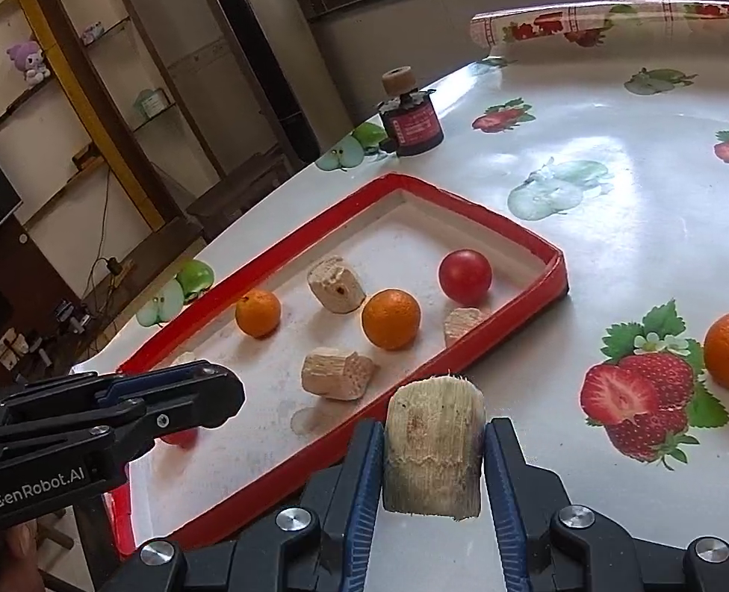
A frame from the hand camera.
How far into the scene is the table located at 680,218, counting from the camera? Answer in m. 0.251
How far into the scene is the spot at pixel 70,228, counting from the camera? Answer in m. 1.819
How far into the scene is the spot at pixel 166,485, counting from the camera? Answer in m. 0.264
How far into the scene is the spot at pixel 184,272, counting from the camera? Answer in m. 0.450
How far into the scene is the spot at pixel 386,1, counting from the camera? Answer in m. 1.616
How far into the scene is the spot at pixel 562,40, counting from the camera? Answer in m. 0.515
